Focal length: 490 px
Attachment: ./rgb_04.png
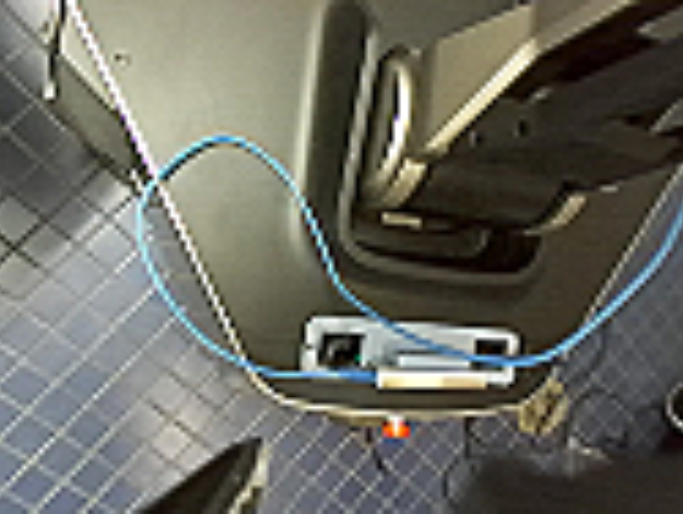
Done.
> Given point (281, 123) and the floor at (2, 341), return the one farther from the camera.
floor at (2, 341)
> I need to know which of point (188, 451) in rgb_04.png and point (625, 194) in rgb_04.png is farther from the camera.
point (188, 451) in rgb_04.png
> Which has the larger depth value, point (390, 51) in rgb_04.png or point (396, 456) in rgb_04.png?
point (396, 456) in rgb_04.png
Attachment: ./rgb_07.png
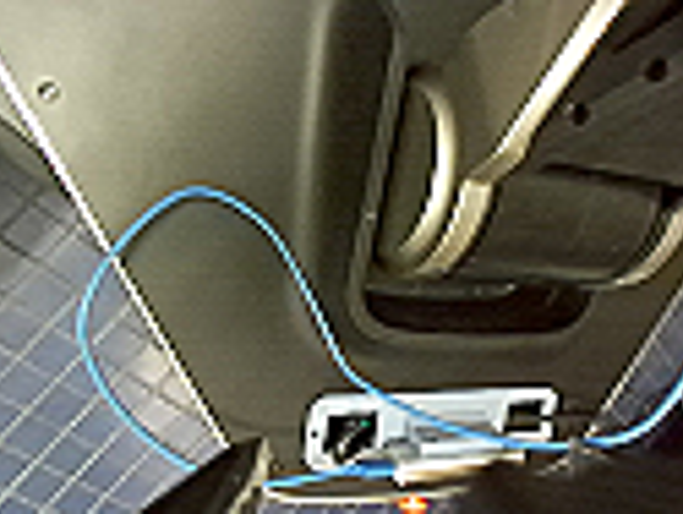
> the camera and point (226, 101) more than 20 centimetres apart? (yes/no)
Yes
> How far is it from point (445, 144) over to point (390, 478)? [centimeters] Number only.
24.1
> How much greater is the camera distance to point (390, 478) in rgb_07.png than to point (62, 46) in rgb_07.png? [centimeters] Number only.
10.5
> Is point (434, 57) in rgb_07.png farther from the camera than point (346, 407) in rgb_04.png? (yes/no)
No
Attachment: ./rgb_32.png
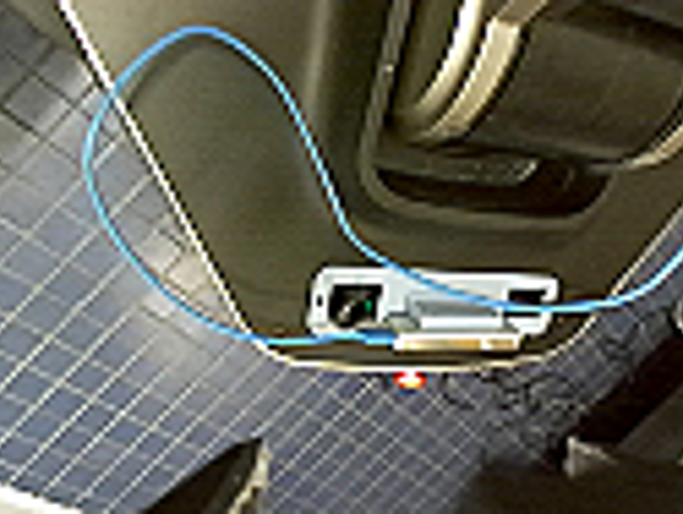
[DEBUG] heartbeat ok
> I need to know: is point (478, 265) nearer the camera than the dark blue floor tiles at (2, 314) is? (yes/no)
Yes
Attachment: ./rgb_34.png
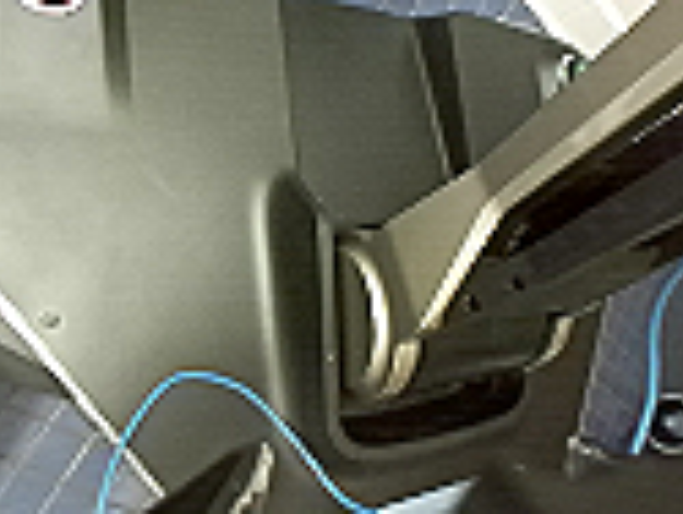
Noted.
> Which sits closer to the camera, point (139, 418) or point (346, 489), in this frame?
point (139, 418)
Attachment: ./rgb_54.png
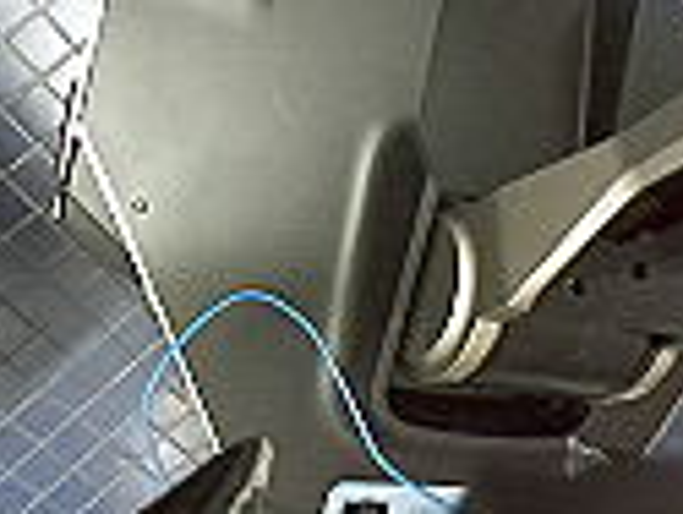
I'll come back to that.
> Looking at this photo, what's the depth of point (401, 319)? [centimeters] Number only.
33.2
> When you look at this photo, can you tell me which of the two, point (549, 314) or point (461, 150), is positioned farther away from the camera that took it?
point (461, 150)
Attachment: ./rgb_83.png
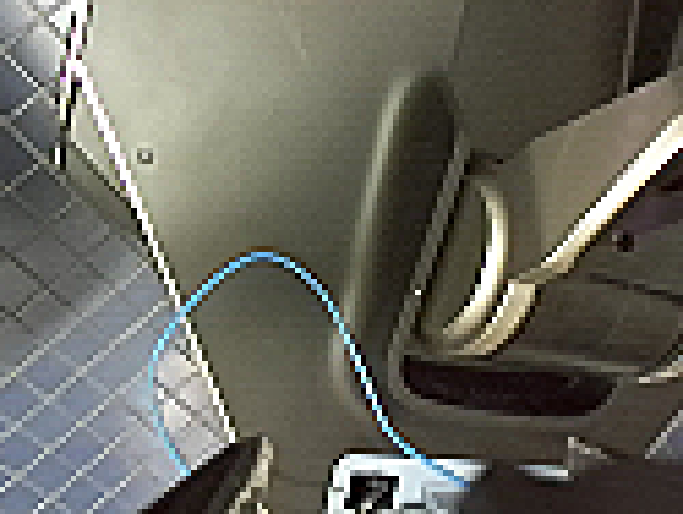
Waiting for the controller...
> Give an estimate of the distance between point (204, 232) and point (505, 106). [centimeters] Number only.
26.5
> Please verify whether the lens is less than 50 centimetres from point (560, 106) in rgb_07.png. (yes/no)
Yes
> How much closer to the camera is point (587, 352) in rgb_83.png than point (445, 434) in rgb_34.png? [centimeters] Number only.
9.8
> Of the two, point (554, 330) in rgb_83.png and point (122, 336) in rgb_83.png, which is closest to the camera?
point (554, 330) in rgb_83.png
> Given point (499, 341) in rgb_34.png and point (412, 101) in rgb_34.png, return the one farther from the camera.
point (412, 101) in rgb_34.png
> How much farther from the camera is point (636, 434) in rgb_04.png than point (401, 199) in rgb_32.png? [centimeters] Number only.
81.4
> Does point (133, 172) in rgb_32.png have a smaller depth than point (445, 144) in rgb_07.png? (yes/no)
No
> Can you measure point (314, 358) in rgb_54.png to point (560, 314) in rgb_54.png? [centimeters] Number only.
16.1
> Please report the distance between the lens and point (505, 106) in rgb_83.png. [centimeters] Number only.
40.4
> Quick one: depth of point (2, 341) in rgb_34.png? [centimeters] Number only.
29.7
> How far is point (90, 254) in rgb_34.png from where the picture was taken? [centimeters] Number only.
31.3
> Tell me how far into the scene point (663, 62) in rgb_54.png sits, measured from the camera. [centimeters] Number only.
47.7
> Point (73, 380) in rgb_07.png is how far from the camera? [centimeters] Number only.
60.4
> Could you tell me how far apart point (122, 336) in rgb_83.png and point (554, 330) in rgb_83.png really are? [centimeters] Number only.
51.1
